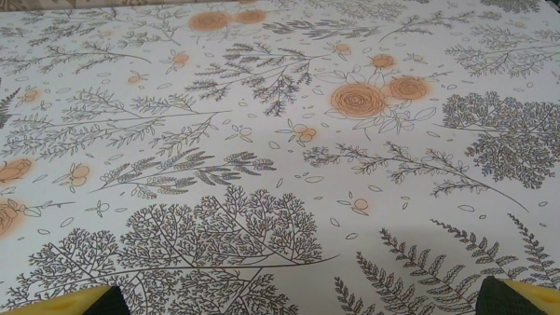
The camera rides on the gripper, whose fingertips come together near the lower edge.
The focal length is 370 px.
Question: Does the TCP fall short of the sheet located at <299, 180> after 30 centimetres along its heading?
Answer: No.

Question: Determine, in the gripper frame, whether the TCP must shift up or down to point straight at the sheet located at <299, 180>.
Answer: Down.

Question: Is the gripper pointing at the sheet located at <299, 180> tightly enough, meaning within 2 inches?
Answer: Yes.

